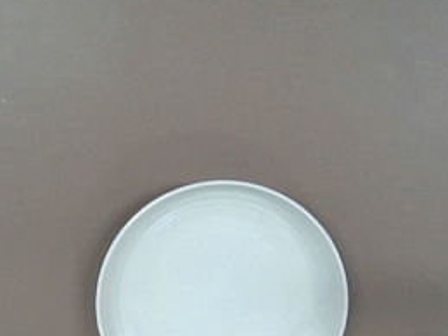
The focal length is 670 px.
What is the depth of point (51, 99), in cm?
51.6
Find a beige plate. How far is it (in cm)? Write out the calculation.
Location: (224, 302)
Opposite edges: (96, 302), (348, 302)
Size in pixels = 348 - 96 = 252 px
Physical size ≈ 20.0 cm
Distance from the camera = focal length × physical size / size in pixels = 670 × 20.0 / 252 = 53.2 cm
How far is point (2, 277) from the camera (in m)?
0.546
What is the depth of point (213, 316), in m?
0.550
